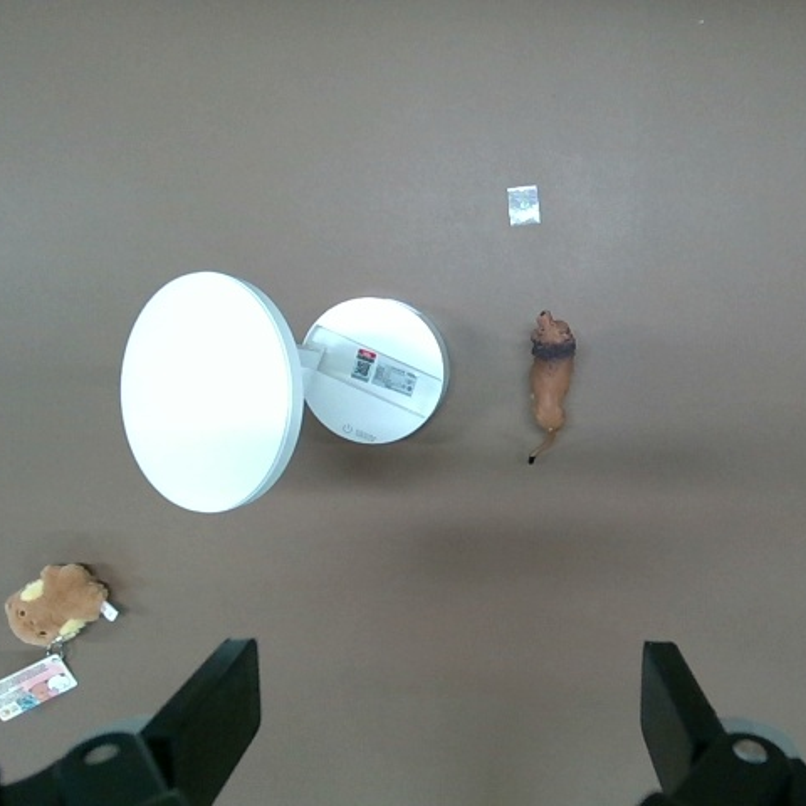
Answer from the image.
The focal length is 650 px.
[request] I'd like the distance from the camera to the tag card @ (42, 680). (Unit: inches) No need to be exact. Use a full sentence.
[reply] Seen from the camera, the tag card @ (42, 680) lies at a depth of 24 inches.
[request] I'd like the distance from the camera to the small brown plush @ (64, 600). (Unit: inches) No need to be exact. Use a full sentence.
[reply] Seen from the camera, the small brown plush @ (64, 600) lies at a depth of 23 inches.
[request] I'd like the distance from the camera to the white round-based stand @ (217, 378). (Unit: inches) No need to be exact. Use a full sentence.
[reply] Seen from the camera, the white round-based stand @ (217, 378) lies at a depth of 12 inches.
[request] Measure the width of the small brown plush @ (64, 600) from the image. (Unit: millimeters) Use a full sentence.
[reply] Edge to edge, the small brown plush @ (64, 600) spans 58 millimeters.
